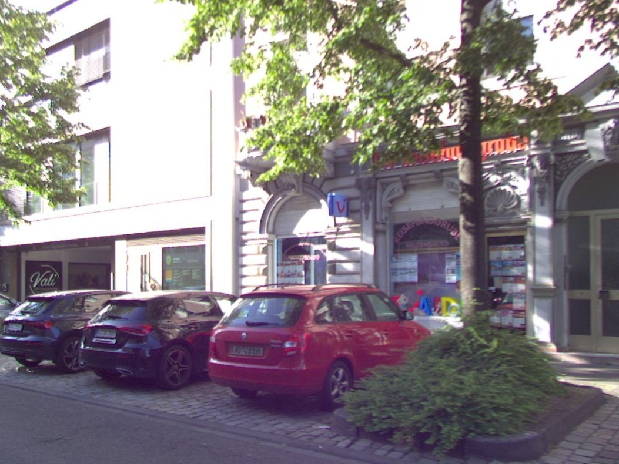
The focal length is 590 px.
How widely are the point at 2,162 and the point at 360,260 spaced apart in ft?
28.5

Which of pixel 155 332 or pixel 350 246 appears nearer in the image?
pixel 155 332

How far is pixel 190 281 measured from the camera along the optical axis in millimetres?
51171

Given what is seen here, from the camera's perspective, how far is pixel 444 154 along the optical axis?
25.4ft

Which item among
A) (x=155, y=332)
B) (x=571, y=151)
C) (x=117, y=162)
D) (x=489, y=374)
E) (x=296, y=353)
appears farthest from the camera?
(x=117, y=162)

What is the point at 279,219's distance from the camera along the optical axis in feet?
50.2

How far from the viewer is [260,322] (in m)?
6.89

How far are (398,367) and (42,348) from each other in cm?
588

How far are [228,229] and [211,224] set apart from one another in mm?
607

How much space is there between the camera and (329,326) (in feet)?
23.0

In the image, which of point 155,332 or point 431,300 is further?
point 431,300

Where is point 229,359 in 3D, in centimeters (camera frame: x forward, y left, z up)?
(702, 97, -151)

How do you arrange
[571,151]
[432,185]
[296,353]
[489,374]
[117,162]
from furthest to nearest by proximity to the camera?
[117,162], [432,185], [571,151], [296,353], [489,374]

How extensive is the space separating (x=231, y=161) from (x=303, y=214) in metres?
2.57

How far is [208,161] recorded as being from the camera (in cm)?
1620

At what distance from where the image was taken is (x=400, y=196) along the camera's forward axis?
13.4m

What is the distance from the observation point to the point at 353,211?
13.8 meters

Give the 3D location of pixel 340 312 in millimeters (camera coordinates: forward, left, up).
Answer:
(7292, -365, -965)

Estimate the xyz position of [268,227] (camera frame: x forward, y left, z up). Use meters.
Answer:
(15.22, 1.07, 0.12)

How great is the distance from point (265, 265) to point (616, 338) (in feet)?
25.2

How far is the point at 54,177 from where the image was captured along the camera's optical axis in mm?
14893

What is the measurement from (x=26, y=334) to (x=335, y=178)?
25.4 ft

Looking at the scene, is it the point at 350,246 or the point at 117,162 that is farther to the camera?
the point at 117,162
